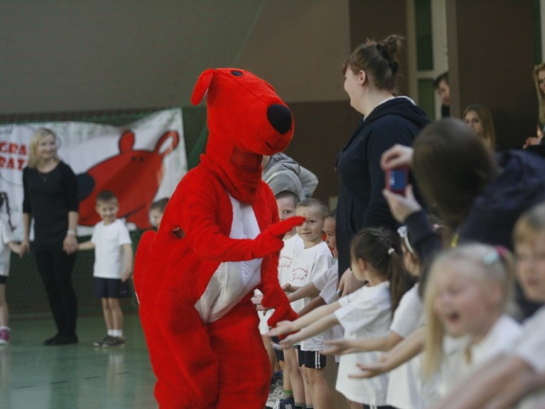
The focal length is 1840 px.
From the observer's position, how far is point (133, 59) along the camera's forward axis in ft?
64.1

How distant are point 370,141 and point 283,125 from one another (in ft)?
1.40

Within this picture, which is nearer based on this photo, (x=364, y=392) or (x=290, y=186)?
(x=364, y=392)

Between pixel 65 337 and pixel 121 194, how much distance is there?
3372 millimetres

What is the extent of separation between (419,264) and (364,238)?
2.37ft

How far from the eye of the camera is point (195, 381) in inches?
264

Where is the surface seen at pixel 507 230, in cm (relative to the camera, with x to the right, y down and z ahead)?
(52, 6, 408)

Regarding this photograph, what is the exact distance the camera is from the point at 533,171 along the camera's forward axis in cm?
411

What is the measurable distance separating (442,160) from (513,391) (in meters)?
1.00

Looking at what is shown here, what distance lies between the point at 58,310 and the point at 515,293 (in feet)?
36.3

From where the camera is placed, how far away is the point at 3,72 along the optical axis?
63.0 feet

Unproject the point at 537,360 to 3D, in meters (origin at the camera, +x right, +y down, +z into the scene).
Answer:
(0.48, 0.28, 3.36)

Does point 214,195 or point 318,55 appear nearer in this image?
point 214,195

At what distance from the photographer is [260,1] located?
63.8 feet

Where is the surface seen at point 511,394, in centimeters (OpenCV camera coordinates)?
(43, 34, 332)

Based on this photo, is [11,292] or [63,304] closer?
[63,304]

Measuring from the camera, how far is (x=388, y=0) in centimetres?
1766

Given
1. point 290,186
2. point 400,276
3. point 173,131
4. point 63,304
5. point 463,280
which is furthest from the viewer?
point 173,131

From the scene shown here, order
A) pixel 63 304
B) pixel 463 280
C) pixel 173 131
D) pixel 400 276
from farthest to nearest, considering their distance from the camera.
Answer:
1. pixel 173 131
2. pixel 63 304
3. pixel 400 276
4. pixel 463 280

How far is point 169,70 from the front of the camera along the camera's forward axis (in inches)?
776

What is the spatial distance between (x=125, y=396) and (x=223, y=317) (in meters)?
3.76

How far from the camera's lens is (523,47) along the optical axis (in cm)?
1222

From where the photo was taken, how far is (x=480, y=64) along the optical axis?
40.5ft
